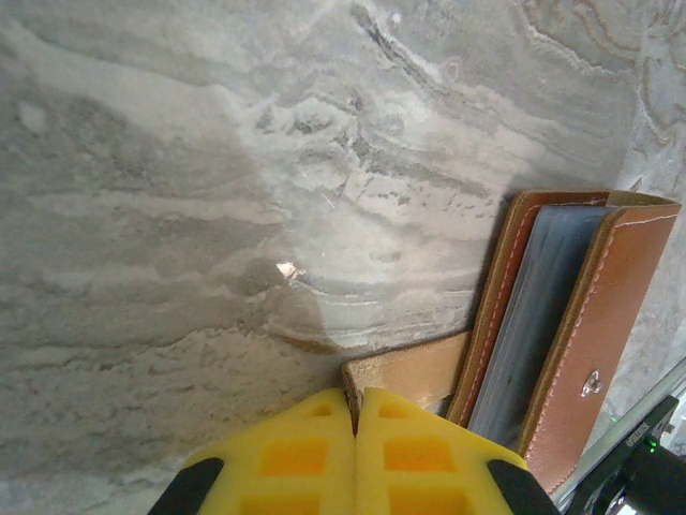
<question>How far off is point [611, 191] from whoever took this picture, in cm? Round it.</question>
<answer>It's 14 centimeters away.</answer>
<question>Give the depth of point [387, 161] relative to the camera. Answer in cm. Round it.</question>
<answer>Looks like 8 centimeters.</answer>
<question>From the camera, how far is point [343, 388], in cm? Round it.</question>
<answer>The depth is 10 centimeters.</answer>
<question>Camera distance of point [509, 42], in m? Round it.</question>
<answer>Maybe 0.09 meters.</answer>
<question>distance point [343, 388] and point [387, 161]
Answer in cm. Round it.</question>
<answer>I'd say 5 centimeters.</answer>
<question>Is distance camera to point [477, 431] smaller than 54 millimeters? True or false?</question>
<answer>False.</answer>
